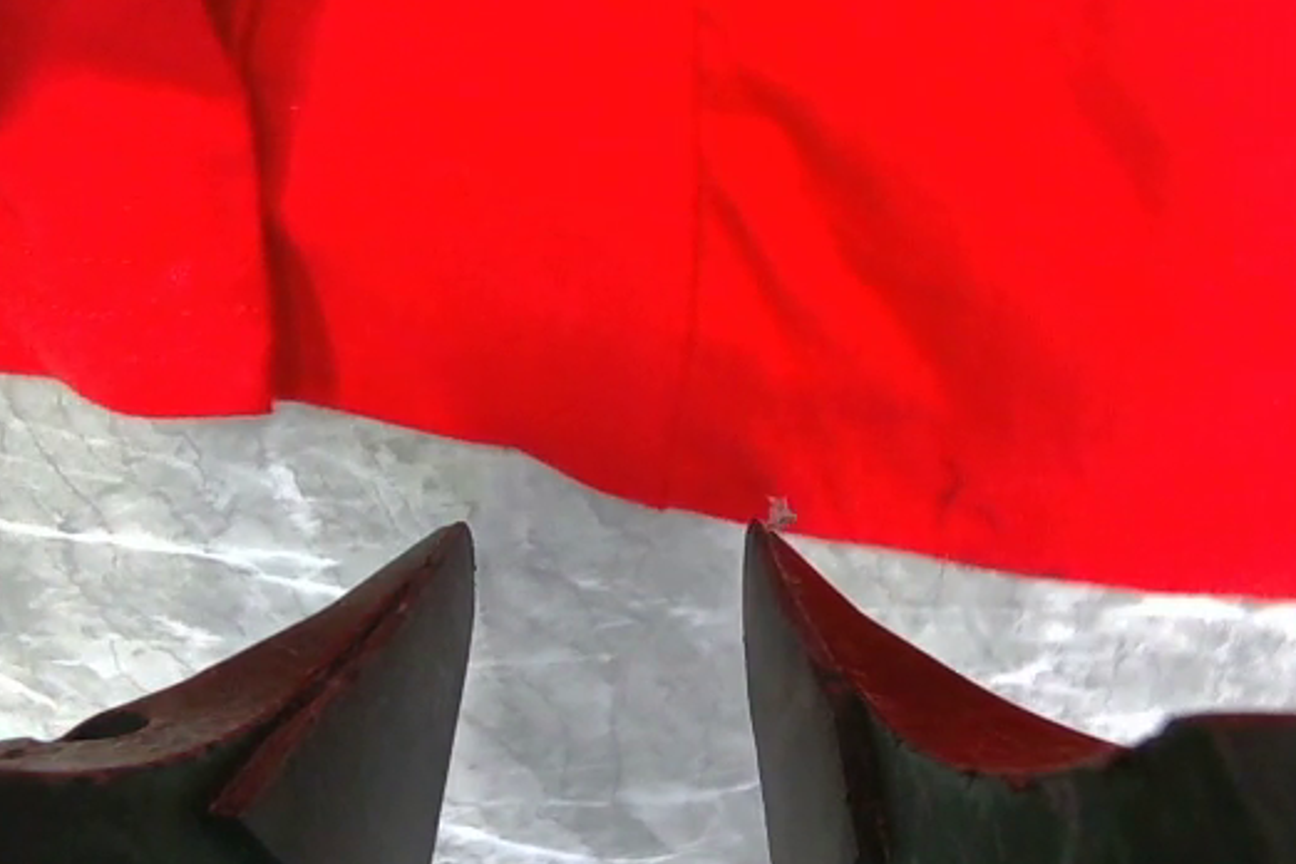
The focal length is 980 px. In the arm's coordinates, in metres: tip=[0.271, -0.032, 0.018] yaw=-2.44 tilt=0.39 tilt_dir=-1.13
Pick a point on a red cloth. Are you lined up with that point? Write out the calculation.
Red cloth: pixel (934, 192)
Where the gripper would land: (598, 512)
Error right in the picture ≈ 0.047 m
Error up in the picture ≈ 0.052 m
Picture right, in the arm's axes = (cos(yaw), sin(yaw)) = (cos(-2.44), sin(-2.44)) = (-0.764, -0.645)
Picture up, in the arm's axes = (-sin(yaw), cos(yaw)) = (0.645, -0.764)
Move = error right × picture right + error up × picture up = 0.047 × (-0.764, -0.645) + 0.052 × (0.645, -0.764) = (-0.002, -0.070) m
Target = tip + move = (0.271, -0.032) + (-0.002, -0.070) = (0.269, -0.102) m
Distance to move = √((-0.002)² + (-0.070)²) = 0.070 m
Lined up (within 0.02 m)? 0.070 ≥ 0.02, so no
